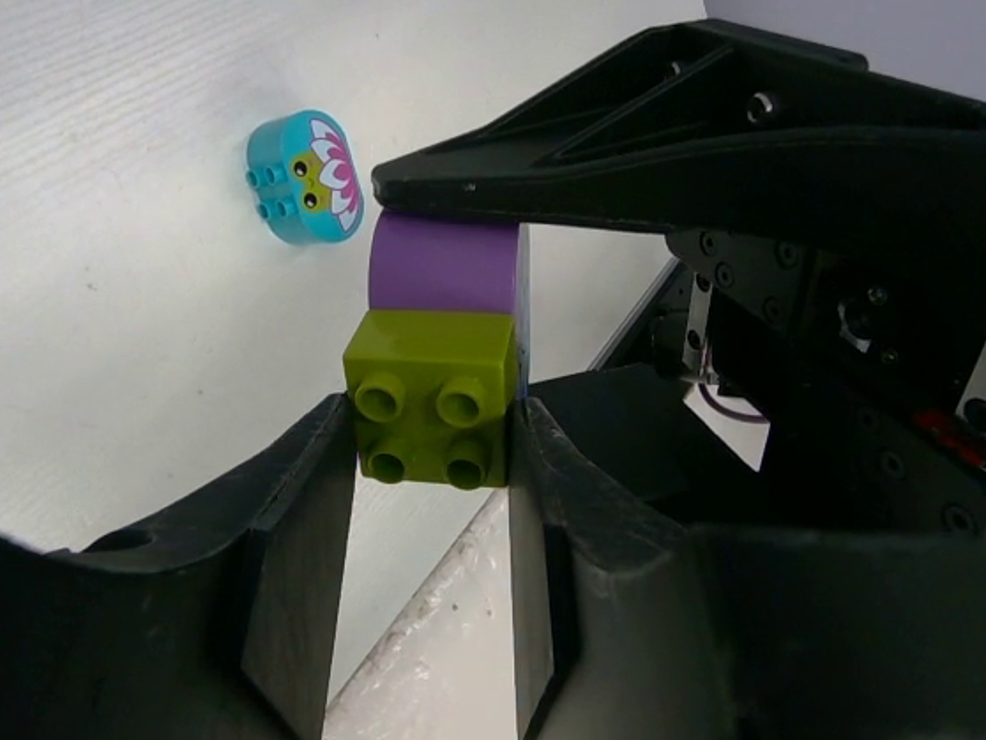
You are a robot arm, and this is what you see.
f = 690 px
Prompt: Which is less likely to get stuck when fed through a small hole, the purple brick at pixel column 432, row 265 or the lego at pixel column 303, row 177?
Response: The purple brick.

Prompt: A time-of-flight sensor at the camera times light round trips. Which gives the longer round trip: the purple brick at pixel column 432, row 265 or the lego at pixel column 303, row 177?
Response: The lego.

Prompt: In top-left-origin pixel coordinates, is the y of the lego at pixel column 303, row 177 minus the y of the lime green brick at pixel column 432, row 375 negative or positive?
Response: Negative.

Prompt: Compared with the purple brick at pixel column 432, row 265, is the lego at pixel column 303, row 177 the object that calls for a wider grip from the robot hand?
Response: Yes.

